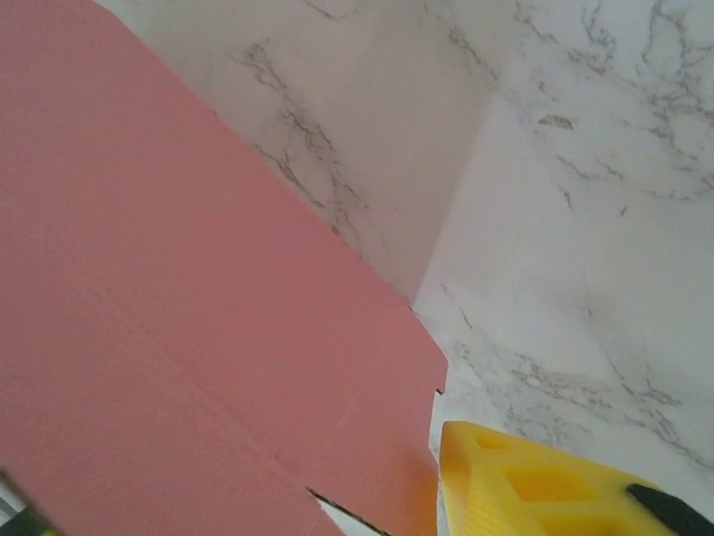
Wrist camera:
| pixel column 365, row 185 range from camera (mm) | 211 |
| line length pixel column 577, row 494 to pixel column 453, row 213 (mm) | 152 |
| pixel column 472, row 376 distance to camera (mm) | 210 |
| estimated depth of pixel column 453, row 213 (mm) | 204 |
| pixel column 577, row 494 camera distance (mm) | 66 |
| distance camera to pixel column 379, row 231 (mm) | 212 |
